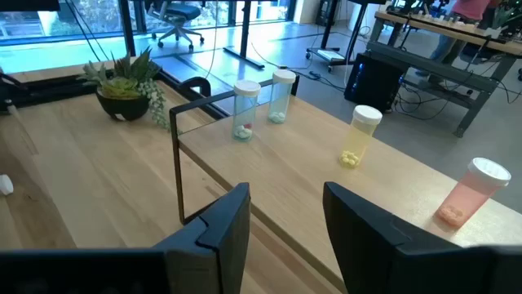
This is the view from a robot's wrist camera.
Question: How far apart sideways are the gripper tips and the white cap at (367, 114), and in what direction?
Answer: right 8.5 centimeters

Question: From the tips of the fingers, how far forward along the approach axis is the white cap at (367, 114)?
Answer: 14.9 centimeters

